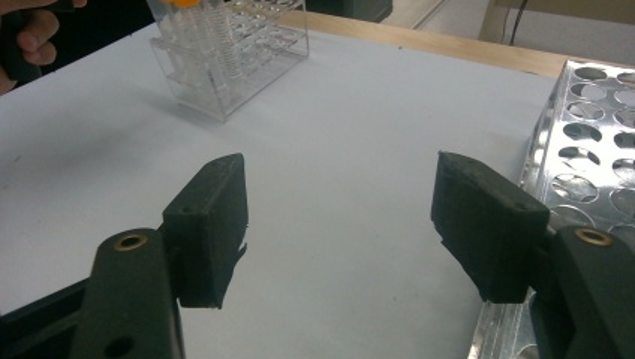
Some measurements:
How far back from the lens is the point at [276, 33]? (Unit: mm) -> 398 millimetres.
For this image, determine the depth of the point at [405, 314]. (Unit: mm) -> Its depth is about 195 millimetres.
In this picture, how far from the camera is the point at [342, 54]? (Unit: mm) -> Its depth is about 412 millimetres.
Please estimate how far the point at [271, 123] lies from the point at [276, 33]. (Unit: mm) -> 140 millimetres or so.
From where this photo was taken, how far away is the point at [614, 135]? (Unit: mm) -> 179 millimetres from the camera.
